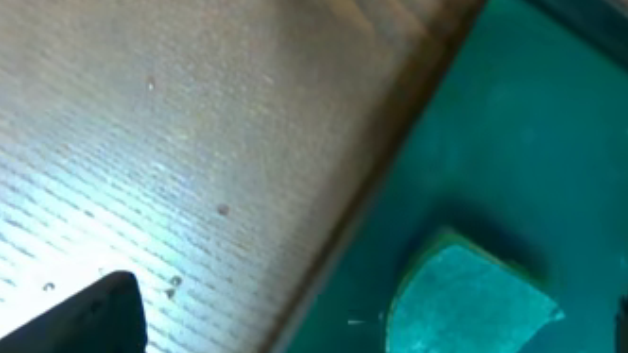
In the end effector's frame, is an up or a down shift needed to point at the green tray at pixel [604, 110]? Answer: Move the gripper down.
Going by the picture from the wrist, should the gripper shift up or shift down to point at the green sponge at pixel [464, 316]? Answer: Down, as the camera sees it.
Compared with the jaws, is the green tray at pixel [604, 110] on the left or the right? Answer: Pretty sure it's right.
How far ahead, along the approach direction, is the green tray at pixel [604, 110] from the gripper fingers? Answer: 20.7 centimetres along the approach axis.
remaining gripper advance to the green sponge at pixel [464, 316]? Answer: Roughly 12.6 centimetres ahead of the tips.
